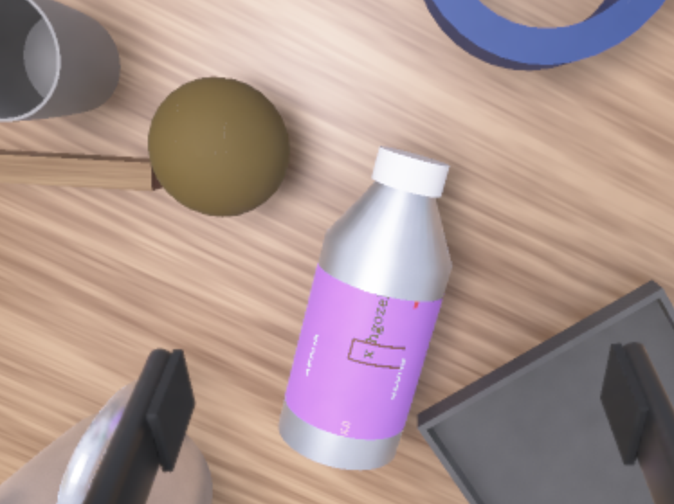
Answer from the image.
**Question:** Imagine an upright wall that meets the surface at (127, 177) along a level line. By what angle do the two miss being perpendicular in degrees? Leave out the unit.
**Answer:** 0

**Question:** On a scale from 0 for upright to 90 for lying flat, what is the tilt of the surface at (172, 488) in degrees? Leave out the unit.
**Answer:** 2

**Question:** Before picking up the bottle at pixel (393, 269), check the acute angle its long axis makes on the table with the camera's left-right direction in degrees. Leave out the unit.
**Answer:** 76

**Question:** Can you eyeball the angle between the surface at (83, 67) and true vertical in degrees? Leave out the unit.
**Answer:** 2

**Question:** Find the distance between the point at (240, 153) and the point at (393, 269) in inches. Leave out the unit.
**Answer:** 2.9

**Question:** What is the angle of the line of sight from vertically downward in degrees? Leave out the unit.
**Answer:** 14

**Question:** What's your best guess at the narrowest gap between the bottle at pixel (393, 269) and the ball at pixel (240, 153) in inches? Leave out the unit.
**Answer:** 1.0

